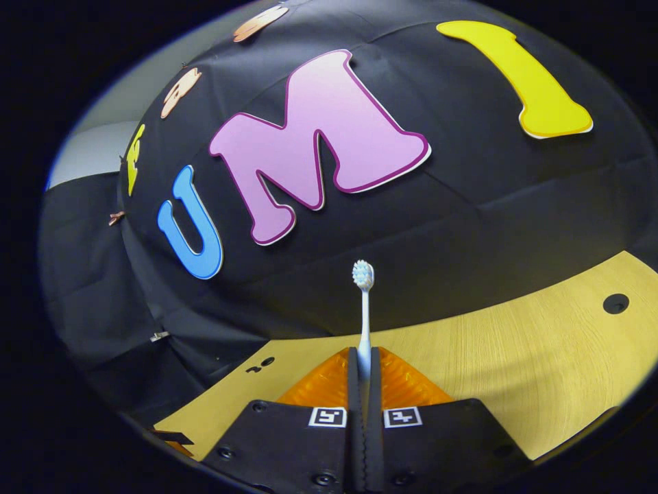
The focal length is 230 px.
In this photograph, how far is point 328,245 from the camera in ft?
1.241

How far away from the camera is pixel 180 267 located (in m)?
0.640

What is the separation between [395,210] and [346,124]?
0.164 m

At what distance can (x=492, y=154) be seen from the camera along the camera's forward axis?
8.28 inches

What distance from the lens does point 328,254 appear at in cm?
38.8

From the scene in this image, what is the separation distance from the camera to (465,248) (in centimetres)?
28.7

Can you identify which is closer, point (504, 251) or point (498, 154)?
point (498, 154)

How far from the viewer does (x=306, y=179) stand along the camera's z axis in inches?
13.15

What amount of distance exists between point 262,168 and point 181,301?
2.290 feet

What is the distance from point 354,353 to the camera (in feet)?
0.395

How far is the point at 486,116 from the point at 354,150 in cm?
20.2

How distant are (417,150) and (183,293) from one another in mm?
870

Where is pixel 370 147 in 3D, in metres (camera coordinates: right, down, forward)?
(0.053, -0.158, 0.276)

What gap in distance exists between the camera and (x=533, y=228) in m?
0.221

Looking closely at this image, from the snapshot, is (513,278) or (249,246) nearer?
(513,278)

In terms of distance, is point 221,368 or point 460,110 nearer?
point 460,110

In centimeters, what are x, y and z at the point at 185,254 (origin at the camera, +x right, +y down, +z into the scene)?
(-45.2, 2.3, 58.1)

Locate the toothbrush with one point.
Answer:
(362, 312)
